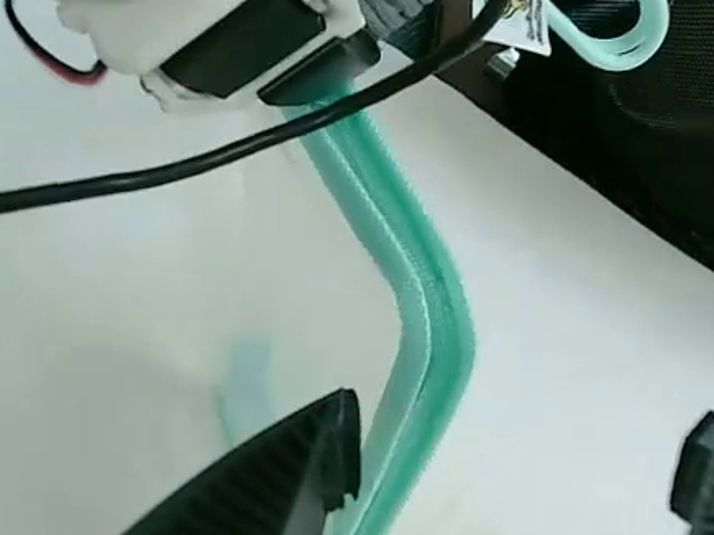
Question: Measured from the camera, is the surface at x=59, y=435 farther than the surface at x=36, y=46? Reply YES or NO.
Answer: NO

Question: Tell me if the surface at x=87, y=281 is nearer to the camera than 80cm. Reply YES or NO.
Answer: YES

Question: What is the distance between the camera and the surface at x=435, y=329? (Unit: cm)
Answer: 19.4cm

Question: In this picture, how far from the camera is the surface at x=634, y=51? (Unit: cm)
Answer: 24.8cm

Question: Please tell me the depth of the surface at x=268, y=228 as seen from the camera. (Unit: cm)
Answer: 45.6cm

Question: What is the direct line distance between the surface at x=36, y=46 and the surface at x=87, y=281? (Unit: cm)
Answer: 18.5cm

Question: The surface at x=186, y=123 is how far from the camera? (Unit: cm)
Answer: 49.3cm

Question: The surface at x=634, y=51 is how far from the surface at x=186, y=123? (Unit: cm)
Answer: 31.9cm

